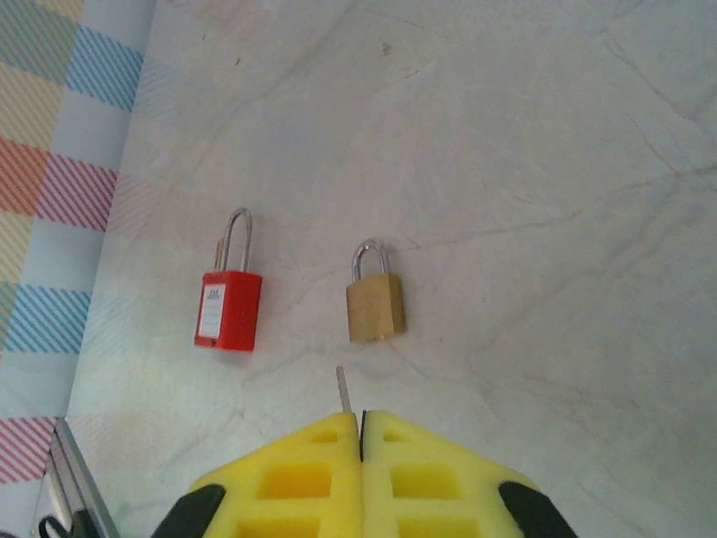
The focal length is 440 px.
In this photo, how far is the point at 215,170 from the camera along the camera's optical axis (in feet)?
1.112

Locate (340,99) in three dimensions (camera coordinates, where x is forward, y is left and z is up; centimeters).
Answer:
(23.3, 0.7, 9.1)

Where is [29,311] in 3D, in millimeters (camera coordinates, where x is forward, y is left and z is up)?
(566, 420, -52)

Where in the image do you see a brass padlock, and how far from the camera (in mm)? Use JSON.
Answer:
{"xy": [373, 305], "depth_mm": 176}

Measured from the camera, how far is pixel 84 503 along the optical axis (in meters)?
0.438

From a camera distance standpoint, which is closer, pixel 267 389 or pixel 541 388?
pixel 541 388

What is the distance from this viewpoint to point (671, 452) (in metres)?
0.106

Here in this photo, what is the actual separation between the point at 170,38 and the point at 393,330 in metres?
0.496

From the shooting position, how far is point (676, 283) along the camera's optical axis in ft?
0.363

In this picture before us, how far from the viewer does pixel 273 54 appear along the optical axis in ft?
0.981

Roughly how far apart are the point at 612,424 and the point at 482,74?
128 millimetres

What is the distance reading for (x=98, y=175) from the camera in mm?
604

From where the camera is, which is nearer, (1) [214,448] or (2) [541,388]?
(2) [541,388]

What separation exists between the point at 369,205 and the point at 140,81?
51.7 cm

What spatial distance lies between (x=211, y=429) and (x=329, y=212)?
158mm

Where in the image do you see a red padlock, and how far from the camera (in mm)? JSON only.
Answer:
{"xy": [227, 308], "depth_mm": 245}

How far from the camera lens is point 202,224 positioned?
13.39 inches

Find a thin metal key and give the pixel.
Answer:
(345, 392)

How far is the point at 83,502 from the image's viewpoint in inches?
17.41

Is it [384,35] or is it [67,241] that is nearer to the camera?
[384,35]
